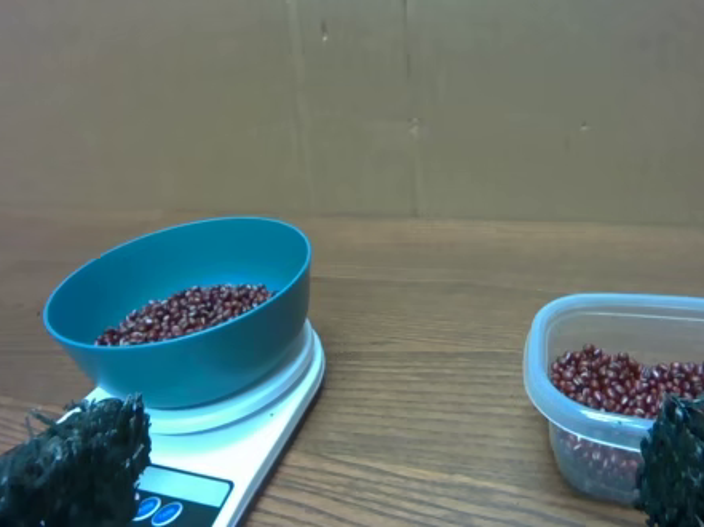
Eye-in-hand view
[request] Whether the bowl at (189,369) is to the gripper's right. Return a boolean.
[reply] false
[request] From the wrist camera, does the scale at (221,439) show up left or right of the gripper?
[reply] left
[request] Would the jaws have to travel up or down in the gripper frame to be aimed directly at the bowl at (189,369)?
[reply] down
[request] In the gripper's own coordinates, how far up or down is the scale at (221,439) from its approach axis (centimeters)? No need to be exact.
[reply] 17 cm down
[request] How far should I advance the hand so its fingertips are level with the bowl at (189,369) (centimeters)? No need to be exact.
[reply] 16 cm
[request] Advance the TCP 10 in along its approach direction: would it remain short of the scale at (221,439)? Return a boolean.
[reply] false
